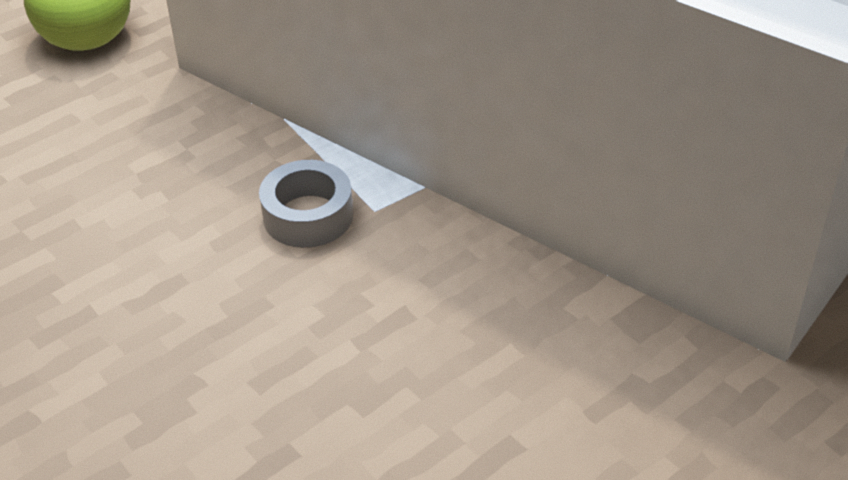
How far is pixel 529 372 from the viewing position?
591 millimetres

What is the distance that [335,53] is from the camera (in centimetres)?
66.5

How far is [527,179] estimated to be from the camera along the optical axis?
2.065 ft

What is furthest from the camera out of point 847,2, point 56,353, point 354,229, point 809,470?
point 847,2

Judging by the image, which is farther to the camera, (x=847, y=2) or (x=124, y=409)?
(x=847, y=2)

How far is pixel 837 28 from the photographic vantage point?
780mm

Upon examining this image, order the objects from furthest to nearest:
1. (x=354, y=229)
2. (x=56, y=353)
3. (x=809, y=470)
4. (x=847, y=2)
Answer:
(x=847, y=2) → (x=354, y=229) → (x=56, y=353) → (x=809, y=470)

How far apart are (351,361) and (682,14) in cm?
22.2

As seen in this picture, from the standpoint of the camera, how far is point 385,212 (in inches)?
26.45

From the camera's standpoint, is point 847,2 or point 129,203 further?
point 847,2

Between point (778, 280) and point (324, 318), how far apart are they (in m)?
0.216

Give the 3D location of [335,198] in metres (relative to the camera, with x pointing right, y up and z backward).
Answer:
(-0.046, 0.022, -0.652)

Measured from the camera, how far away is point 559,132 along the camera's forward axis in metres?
0.596

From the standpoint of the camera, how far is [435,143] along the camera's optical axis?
65.8 centimetres

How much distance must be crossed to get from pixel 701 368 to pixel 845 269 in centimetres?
9.6

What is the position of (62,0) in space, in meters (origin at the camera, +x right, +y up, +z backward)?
(-0.213, 0.141, -0.741)

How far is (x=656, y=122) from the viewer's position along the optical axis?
554mm

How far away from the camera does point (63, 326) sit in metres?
0.617

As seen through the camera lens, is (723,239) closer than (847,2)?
Yes

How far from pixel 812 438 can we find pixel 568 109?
0.185 meters

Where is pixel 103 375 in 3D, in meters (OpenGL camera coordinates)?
(-0.152, -0.064, -0.594)

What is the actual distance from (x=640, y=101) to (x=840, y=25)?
29.1 cm

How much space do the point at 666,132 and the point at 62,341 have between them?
30.4 cm
